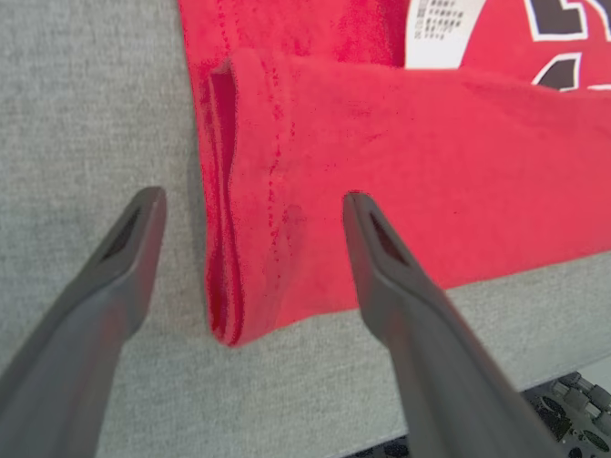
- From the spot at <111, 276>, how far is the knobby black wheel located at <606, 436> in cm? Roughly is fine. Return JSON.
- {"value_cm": 59}
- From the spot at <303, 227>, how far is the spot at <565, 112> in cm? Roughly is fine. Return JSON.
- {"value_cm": 12}
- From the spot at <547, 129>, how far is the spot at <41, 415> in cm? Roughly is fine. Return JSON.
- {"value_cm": 19}
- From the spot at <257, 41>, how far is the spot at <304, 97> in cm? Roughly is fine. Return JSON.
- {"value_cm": 2}
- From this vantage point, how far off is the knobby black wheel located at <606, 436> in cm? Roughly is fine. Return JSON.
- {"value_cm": 52}
